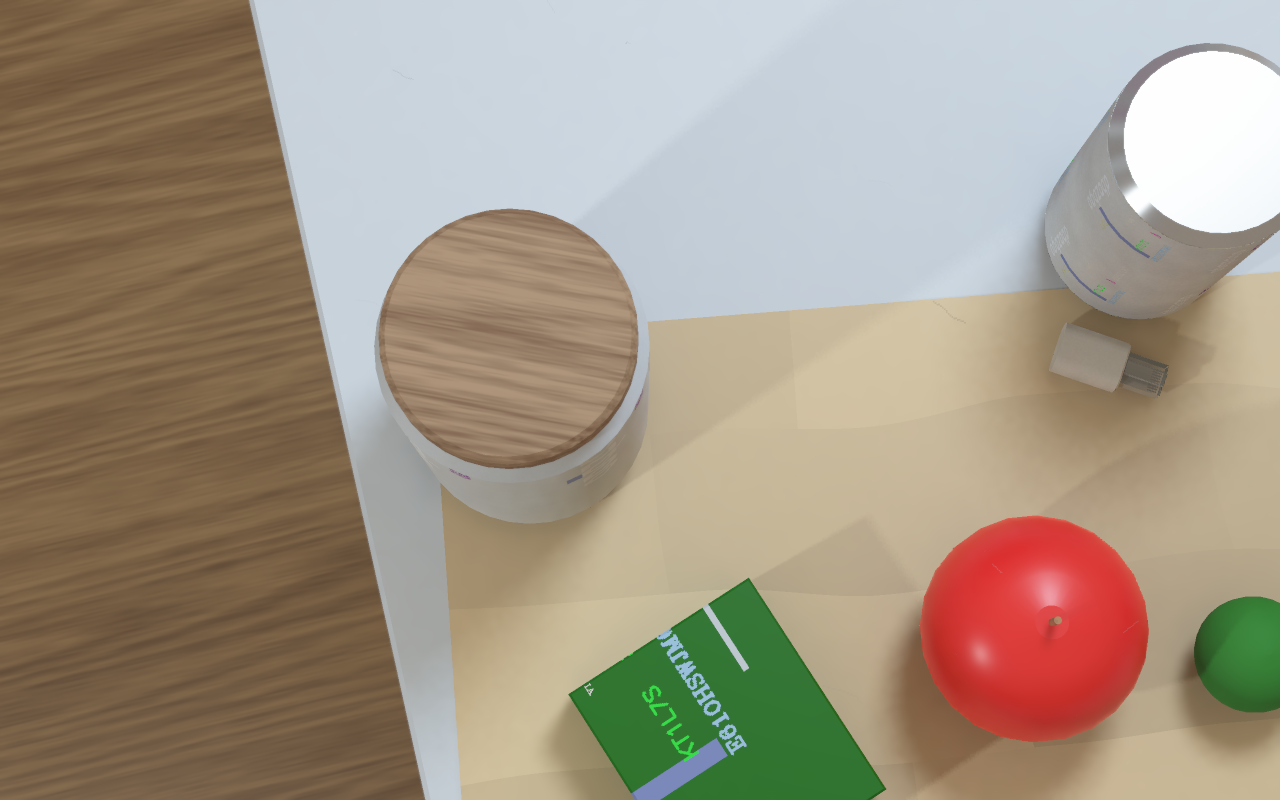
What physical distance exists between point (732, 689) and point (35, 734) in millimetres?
915

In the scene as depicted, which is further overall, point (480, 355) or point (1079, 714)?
point (1079, 714)

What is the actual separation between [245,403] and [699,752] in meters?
0.886

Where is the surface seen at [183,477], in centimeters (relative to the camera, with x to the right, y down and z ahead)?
(-31.8, 5.4, 158.5)

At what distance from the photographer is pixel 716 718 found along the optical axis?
2.518 ft

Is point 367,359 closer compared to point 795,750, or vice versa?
point 795,750

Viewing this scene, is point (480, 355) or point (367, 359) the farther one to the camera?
point (367, 359)

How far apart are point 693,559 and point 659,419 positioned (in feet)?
0.169

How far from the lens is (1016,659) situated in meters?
0.733

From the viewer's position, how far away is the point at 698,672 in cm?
77.0

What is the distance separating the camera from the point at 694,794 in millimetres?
763

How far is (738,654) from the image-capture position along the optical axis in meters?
0.771

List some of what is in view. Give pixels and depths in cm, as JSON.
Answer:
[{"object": "jar", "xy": [517, 363], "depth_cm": 67.0}, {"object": "plug", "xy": [1105, 362], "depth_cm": 80.4}]

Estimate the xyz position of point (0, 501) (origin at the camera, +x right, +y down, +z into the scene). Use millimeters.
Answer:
(-445, 71, 1582)

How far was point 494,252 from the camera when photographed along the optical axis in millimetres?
675

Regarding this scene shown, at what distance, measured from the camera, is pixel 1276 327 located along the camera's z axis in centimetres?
81.8

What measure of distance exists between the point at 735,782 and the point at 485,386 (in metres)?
0.181

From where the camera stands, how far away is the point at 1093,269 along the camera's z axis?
2.553 feet
